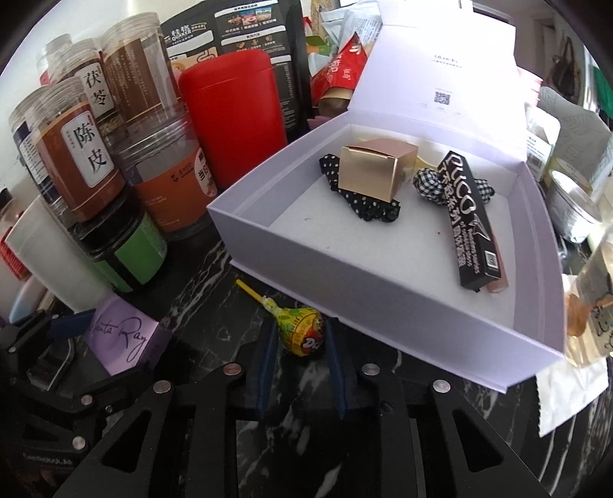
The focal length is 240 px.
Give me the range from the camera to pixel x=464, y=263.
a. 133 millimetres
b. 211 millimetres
a
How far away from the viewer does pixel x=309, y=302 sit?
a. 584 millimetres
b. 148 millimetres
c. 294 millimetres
b
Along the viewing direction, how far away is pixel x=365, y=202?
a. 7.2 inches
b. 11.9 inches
a
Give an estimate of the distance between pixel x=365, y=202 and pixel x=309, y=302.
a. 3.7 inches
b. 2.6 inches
a
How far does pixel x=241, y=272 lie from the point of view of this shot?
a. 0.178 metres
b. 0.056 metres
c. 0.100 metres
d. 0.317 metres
a
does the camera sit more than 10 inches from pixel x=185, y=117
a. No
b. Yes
a
